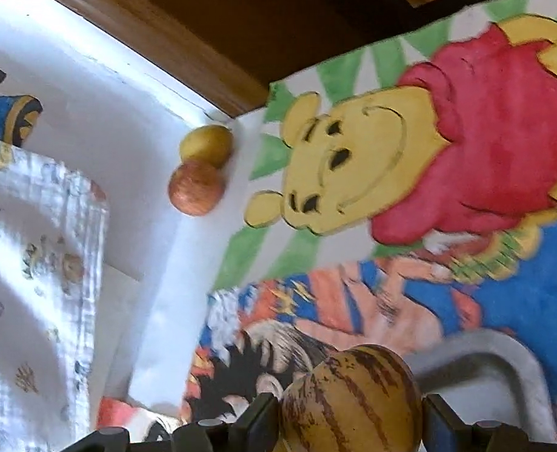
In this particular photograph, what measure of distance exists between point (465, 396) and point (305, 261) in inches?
6.67

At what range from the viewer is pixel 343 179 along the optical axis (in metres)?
0.366

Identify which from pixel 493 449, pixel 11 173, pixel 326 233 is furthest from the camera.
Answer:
pixel 11 173

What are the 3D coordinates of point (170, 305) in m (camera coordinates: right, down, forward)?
(-0.123, 0.087, 0.498)

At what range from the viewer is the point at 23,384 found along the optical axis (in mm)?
394

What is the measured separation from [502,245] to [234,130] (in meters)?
0.427

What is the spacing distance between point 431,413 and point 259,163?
0.399 metres

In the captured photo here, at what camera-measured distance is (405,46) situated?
38.4cm

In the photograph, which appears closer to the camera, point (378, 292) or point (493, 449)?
point (493, 449)

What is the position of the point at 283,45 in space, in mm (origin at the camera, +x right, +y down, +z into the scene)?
(0, -234, 552)

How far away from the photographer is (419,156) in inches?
12.33

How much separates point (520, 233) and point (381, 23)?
54.8 cm

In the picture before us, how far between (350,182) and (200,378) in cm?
21.5

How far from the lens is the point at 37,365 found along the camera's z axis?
16.40 inches

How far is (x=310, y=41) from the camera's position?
584 mm

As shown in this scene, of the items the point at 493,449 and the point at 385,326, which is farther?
the point at 385,326

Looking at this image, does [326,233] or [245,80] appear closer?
[326,233]

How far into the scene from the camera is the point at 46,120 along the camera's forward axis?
484 mm

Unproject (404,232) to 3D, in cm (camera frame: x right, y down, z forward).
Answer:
(7.9, 0.3, 27.9)

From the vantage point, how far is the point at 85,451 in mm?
77

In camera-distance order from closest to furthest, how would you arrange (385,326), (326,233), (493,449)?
(493,449)
(385,326)
(326,233)

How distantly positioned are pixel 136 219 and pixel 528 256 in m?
0.462

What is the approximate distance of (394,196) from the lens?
30.8cm
